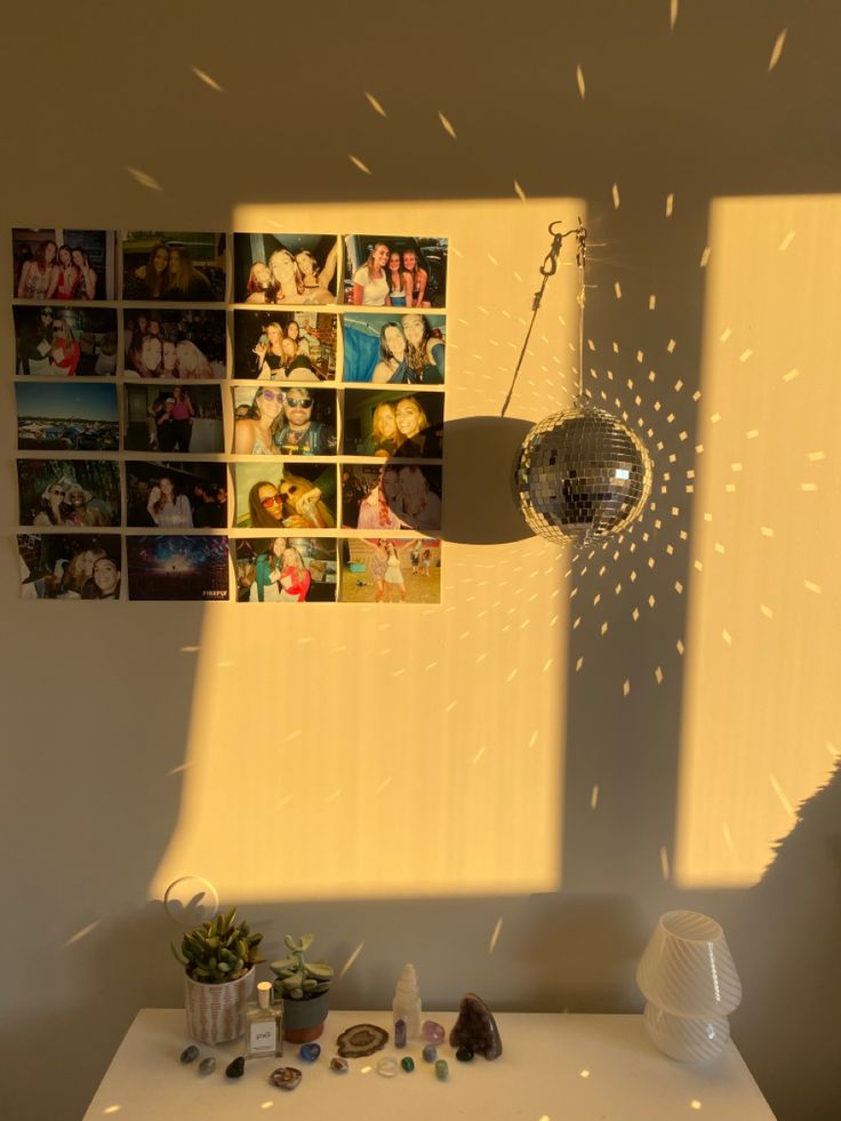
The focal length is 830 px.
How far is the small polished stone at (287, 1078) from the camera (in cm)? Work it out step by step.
Edges: (268, 1078), (302, 1078)
True size ≈ 5.4 cm
Size in pixels = 302 − 268 = 34 px
Distance = focal length × true size / size in pixels = 830 × 5.4 / 34 = 131.8 cm
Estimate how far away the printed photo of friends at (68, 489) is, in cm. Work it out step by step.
Edges: (18, 494), (121, 494)
True size ≈ 18.1 cm
Size in pixels = 121 − 18 = 103 px
Distance = focal length × true size / size in pixels = 830 × 18.1 / 103 = 145.9 cm
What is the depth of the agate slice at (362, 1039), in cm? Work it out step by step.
Edges: (335, 1044), (388, 1038)
True size ≈ 9.1 cm
Size in pixels = √((388 − 335)² + (1044 − 1038)²) = 53 px
Distance = focal length × true size / size in pixels = 830 × 9.1 / 53 = 142.5 cm
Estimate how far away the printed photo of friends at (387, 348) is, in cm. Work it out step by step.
Edges: (342, 348), (445, 348)
True size ≈ 18.1 cm
Size in pixels = 445 − 342 = 103 px
Distance = focal length × true size / size in pixels = 830 × 18.1 / 103 = 145.9 cm
